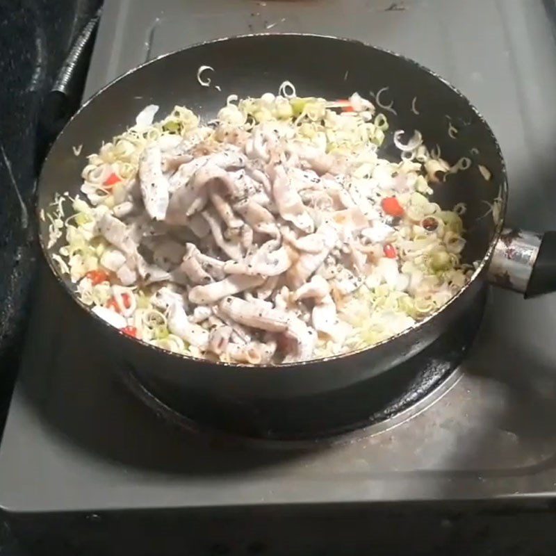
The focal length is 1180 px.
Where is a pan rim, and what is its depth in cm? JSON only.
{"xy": [323, 359], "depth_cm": 59.0}
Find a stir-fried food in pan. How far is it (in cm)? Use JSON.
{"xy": [260, 229], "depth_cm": 66.5}
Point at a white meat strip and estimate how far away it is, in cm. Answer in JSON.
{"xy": [153, 183], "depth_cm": 68.3}
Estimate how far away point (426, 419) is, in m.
0.667
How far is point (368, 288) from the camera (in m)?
0.690
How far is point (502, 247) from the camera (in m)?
0.648
